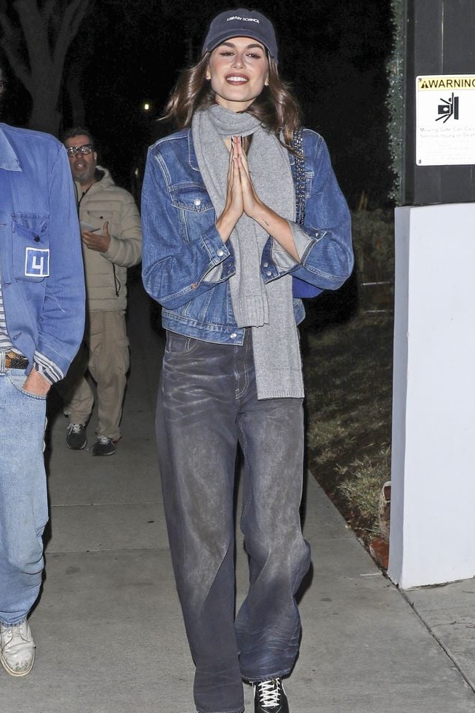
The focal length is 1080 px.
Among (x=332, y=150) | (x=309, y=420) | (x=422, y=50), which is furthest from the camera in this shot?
(x=332, y=150)

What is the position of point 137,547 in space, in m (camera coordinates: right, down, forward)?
(-0.50, 0.97, 5.46)

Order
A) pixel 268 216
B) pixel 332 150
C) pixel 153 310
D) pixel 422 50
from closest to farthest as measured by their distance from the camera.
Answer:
pixel 268 216 → pixel 422 50 → pixel 153 310 → pixel 332 150

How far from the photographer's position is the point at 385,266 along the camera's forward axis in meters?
12.9

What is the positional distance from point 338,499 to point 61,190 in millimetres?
3302

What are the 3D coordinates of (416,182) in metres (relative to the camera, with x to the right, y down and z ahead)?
(0.72, -0.70, 4.32)

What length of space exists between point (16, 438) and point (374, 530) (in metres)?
2.49

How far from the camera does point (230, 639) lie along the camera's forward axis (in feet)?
11.7

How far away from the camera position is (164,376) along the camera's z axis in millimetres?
3552

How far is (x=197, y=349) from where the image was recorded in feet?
11.3

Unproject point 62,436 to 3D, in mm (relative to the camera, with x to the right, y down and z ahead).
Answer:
(-1246, 569, 7682)

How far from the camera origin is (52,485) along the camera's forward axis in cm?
659

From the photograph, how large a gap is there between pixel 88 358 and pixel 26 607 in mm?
3240

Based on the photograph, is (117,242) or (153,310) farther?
(153,310)

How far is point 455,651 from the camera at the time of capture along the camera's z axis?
4135 millimetres

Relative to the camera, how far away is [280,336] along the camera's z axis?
11.4ft

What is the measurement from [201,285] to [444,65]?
62.3 inches

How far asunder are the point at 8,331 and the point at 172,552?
917mm

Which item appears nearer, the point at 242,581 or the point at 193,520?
the point at 193,520

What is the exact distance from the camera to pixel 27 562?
3788 millimetres

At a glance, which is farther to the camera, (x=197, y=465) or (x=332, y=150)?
(x=332, y=150)

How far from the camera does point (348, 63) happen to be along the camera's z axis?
71.4 ft

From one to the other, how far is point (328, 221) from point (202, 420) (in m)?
0.77
